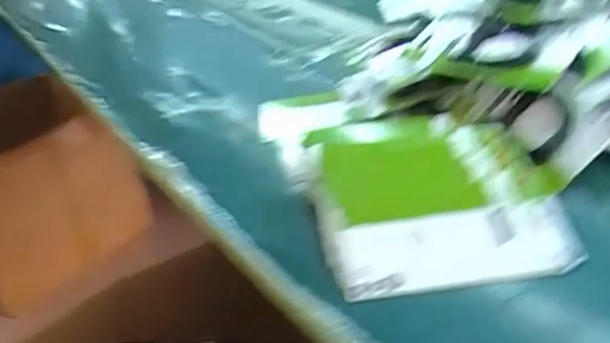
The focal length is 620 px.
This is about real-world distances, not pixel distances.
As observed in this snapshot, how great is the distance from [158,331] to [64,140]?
72.1 centimetres

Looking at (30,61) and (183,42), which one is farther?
(30,61)

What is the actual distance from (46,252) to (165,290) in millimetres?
852

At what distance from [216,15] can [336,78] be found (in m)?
0.379

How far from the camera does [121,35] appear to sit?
59.63 inches

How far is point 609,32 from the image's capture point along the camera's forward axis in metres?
0.682

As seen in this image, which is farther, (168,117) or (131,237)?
(131,237)

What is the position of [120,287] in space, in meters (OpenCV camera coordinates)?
(-0.309, 0.195, 1.040)

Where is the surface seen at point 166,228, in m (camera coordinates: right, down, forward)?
(-0.387, 0.160, 1.732)

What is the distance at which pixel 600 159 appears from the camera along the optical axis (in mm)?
593

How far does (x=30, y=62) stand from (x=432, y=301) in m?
1.384

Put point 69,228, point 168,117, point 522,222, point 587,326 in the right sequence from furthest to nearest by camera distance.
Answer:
point 69,228
point 168,117
point 522,222
point 587,326

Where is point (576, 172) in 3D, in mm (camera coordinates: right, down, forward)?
(252, 1, 577)

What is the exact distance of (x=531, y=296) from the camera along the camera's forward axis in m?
0.483

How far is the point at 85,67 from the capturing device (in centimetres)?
109.9

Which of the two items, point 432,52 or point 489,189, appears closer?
point 489,189

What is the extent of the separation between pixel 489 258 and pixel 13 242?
1.523 meters

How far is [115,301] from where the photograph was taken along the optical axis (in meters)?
1.039

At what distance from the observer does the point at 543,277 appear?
48.9 centimetres

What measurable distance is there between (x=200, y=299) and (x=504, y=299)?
65.6 centimetres

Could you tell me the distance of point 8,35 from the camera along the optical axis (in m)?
1.526

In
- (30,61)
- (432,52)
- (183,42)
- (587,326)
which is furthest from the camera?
(30,61)

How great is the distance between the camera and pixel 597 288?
480mm
